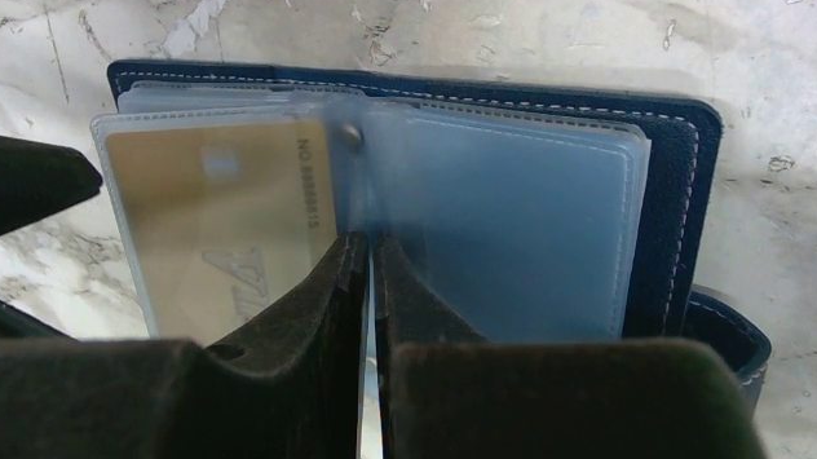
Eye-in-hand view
Q1. Check whether the end effector's approach axis comes within 0.02 m of the gold credit card at x=225, y=184.
A1. no

Q2. Left or right of the claw is the dark blue card holder at x=675, y=312?
A2. right

Q3. Along the tool's pointing axis, how far past the tip is the gold credit card at x=225, y=184?
A3. about 0.009 m

